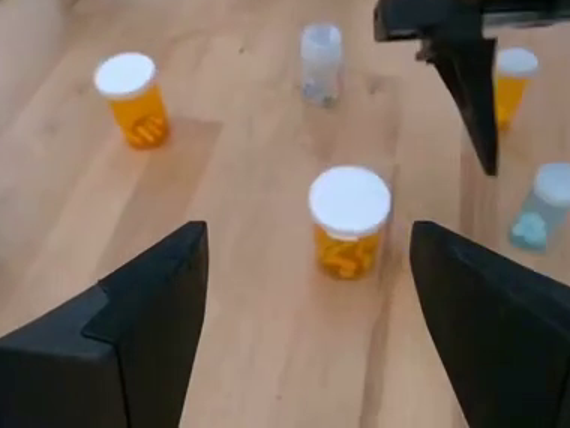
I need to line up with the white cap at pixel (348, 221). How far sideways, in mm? Right: 36 millimetres.
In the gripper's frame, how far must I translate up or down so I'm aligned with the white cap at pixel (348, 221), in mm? Down: 63 millimetres.
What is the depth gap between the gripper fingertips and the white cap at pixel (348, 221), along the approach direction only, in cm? 13.8 centimetres.
